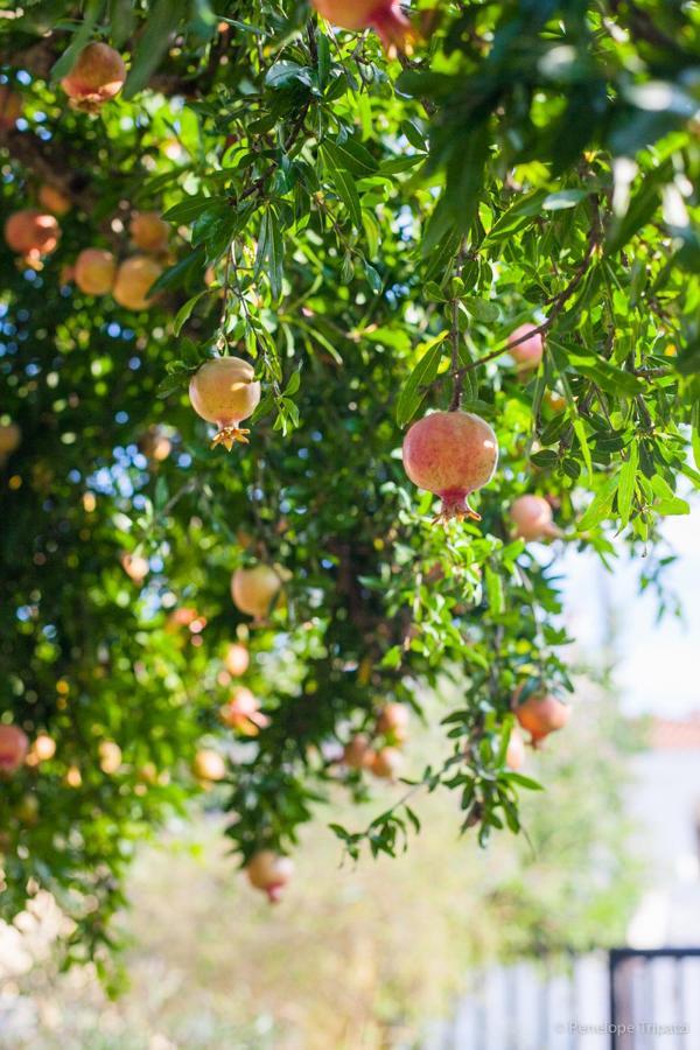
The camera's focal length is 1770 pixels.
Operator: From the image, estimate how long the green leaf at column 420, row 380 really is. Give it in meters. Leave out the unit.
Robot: 0.09
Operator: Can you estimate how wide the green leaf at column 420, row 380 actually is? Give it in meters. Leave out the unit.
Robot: 0.02
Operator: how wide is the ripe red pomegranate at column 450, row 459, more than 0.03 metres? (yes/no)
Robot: yes
